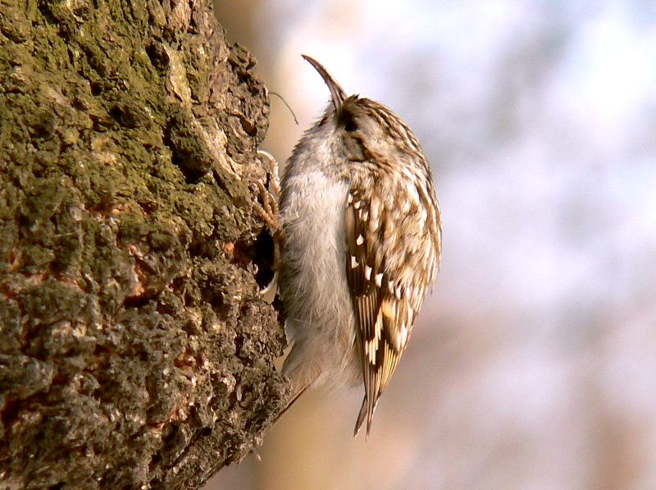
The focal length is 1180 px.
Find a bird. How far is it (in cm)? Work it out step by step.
Position in the image: (356, 245)
Opposite edges: (356, 435), (362, 97)
Apparent size = √((362 − 356)² + (435 − 97)²) = 338 px
True size ≈ 7.9 cm
Distance from the camera = focal length × true size ÷ apparent size = 1180 × 7.9 ÷ 338 = 27.6 cm
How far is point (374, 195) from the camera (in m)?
0.272
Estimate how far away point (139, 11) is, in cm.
21.3
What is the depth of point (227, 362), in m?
0.213
